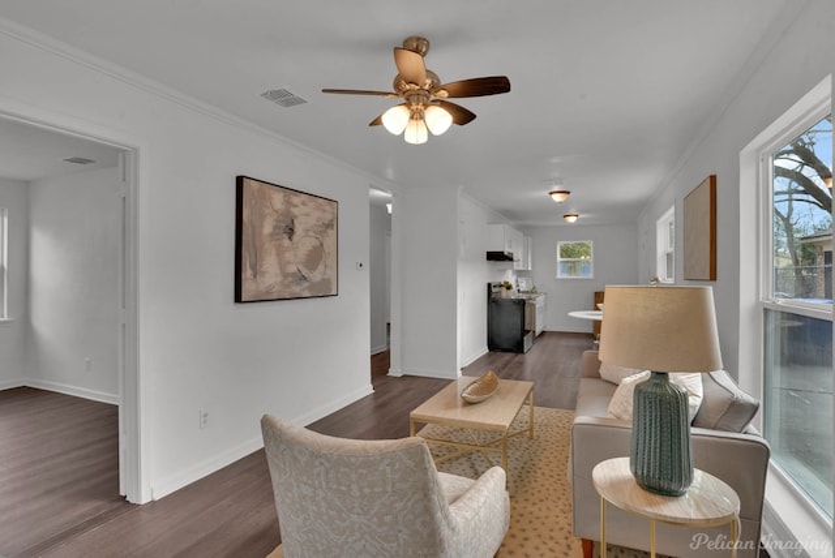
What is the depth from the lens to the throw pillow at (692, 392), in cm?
209.6
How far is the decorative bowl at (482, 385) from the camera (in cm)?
322.5
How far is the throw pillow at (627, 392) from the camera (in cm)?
231.8
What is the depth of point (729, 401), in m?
1.957
